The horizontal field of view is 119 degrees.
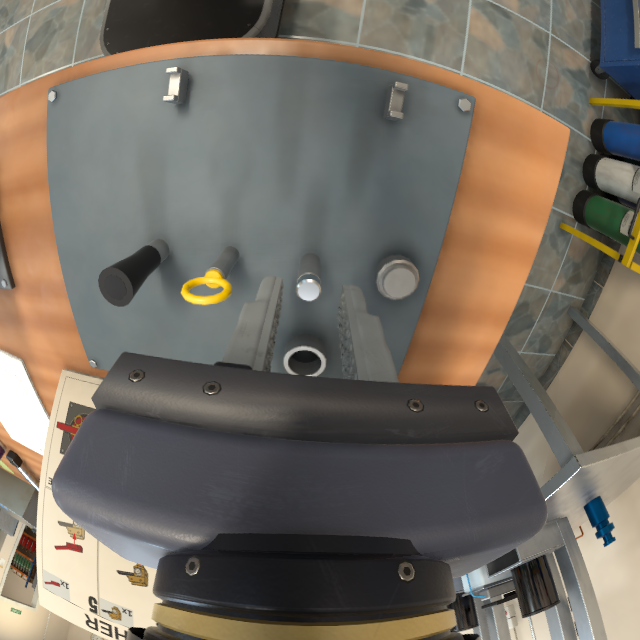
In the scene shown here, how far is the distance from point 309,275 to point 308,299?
0.014m

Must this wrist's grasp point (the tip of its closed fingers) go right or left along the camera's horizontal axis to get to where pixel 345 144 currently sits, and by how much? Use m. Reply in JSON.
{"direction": "right", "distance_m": 0.020}

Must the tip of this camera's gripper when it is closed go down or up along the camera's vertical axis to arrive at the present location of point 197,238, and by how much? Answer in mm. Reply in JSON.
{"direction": "up", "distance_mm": 44}

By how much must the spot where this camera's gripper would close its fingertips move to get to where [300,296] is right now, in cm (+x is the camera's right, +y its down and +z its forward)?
(-0.6, -0.1, 0.8)

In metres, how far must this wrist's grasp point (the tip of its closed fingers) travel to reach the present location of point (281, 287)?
0.018

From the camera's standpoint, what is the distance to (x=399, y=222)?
191mm

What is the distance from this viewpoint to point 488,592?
633 millimetres

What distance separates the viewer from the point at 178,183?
0.173m

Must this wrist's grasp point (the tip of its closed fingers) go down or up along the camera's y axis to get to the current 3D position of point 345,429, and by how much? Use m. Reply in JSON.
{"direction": "down", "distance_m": 0.036}

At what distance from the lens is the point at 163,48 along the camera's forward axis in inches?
4.99

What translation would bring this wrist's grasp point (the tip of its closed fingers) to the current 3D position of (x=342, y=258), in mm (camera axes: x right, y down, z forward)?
(20, -29, 42)

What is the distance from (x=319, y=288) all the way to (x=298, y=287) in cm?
1.2

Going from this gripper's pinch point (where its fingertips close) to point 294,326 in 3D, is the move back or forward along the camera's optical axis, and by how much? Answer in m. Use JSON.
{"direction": "forward", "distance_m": 0.071}

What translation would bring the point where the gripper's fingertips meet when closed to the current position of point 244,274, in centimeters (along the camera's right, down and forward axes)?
(-4.8, -2.0, 4.7)

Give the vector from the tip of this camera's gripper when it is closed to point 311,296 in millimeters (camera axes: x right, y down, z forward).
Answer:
(0, -1, 8)

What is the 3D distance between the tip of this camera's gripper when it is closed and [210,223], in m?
0.090

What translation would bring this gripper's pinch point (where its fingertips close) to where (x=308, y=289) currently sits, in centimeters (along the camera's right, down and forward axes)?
(-0.1, -0.5, 0.6)

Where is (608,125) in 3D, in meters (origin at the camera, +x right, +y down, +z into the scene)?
(1.093, -0.737, 0.621)

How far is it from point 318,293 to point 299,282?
12mm

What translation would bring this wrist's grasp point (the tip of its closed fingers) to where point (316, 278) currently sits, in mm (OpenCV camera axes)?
(3, -11, 8)
